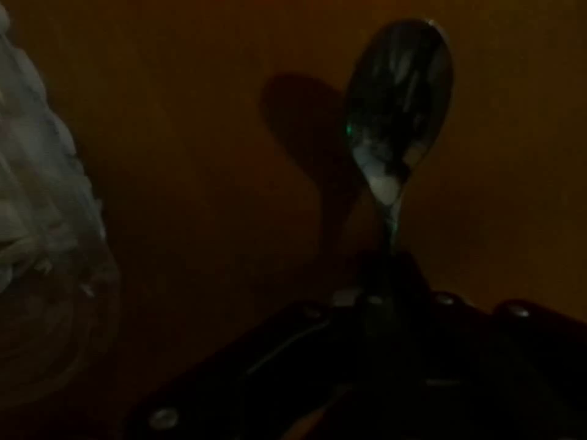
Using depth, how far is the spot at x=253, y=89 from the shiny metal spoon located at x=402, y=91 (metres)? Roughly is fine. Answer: Around 0.05 m.
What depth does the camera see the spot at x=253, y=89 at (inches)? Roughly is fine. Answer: 6 in from the camera.
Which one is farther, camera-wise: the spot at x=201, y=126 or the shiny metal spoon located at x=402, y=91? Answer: The farther one is the spot at x=201, y=126.
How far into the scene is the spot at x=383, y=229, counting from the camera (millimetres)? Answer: 156 mm, roughly.
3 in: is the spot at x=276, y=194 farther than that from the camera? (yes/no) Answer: Yes.
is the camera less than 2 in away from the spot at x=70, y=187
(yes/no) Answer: No.
